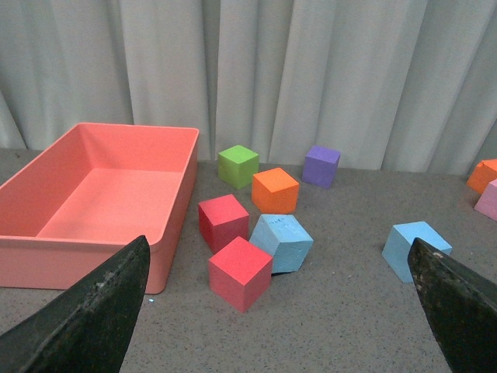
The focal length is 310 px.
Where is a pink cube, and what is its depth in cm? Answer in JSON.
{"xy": [241, 268], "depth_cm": 38.0}
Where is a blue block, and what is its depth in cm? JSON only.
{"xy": [278, 235], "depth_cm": 41.7}
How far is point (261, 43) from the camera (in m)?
0.597
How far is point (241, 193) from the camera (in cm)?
61.7
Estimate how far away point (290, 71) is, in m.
0.595
